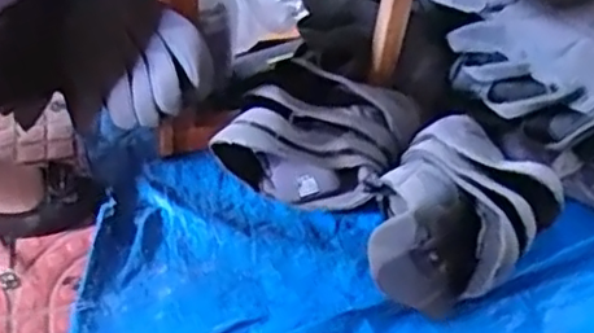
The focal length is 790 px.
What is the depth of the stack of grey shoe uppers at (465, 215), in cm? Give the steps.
Endpoints: (503, 152), (385, 296)
Actual size ≈ 21.2 cm
Apparent size = √((503 - 385)² + (296 - 152)²) = 186 px
Distance = focal length · actual size / apparent size = 790 · 21.2 / 186 = 90.0 cm
